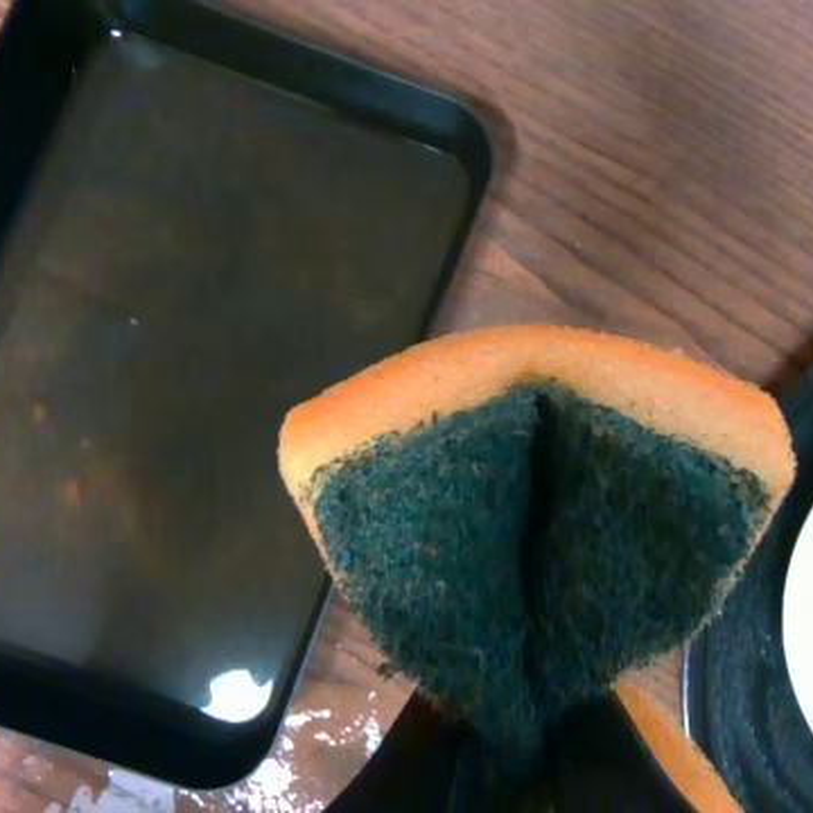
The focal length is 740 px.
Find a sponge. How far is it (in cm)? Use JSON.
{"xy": [538, 473], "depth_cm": 7.1}
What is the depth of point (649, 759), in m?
0.062
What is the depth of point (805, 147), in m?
0.335
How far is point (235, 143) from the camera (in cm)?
30.8
